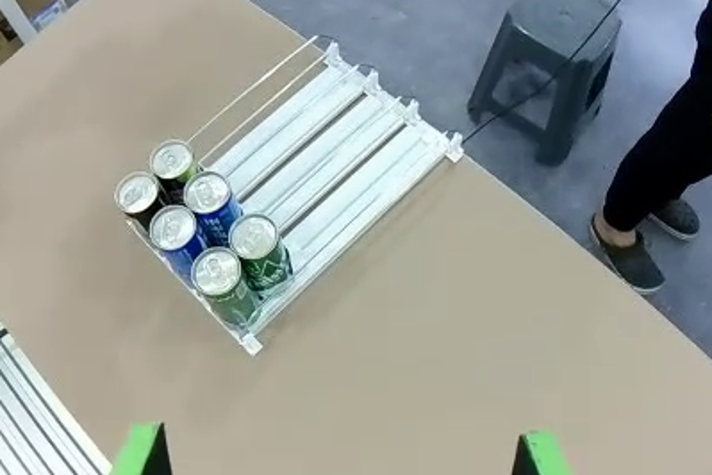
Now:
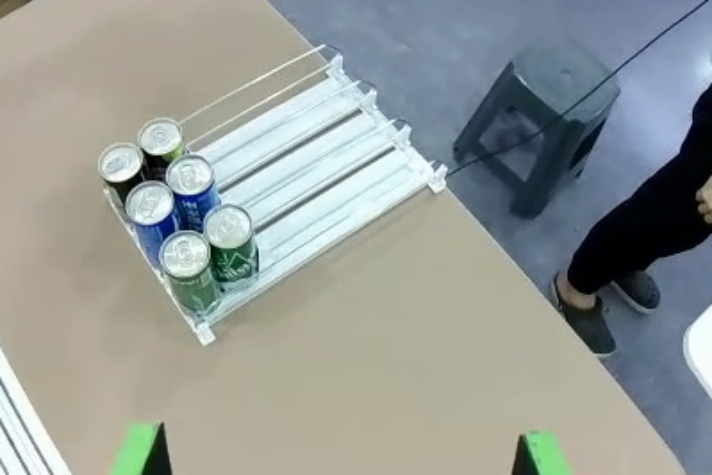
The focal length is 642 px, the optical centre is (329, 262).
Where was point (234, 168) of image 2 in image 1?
[250, 176]
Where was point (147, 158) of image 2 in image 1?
[162, 183]
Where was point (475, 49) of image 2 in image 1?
[470, 6]
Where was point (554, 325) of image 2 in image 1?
[594, 274]
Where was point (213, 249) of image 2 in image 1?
[242, 261]
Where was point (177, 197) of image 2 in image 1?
[198, 216]
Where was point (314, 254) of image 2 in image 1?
[345, 245]
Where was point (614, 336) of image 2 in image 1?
[661, 268]
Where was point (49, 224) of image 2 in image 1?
[79, 264]
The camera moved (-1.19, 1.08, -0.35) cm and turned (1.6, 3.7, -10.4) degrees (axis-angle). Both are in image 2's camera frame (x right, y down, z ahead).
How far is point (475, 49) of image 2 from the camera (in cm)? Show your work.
Match in image 1: (470, 6)
Lens distortion: too large to triangulate
Depth by eye ≈ 210.3 cm
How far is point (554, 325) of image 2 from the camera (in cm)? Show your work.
Match in image 1: (594, 274)
Lens distortion: too large to triangulate
Depth by eye ≈ 77.8 cm
